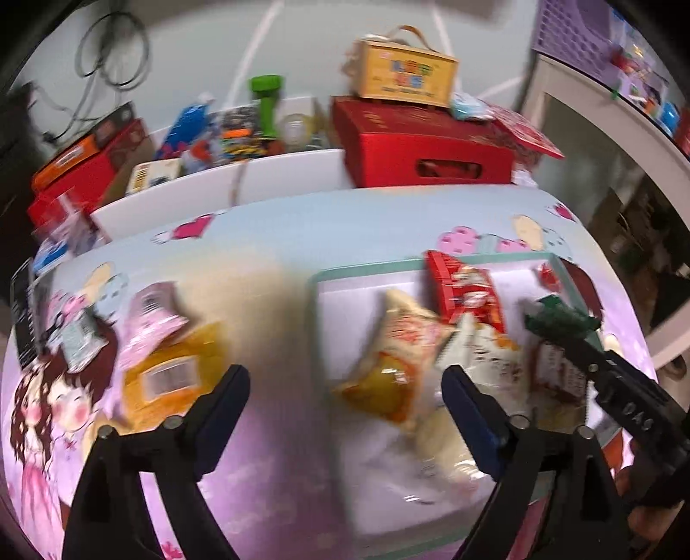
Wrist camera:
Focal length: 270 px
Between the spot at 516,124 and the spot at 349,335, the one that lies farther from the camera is the spot at 516,124.
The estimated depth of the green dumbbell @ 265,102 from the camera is 430mm.
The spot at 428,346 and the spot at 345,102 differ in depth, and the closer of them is the spot at 428,346.
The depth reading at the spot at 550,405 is 160mm.
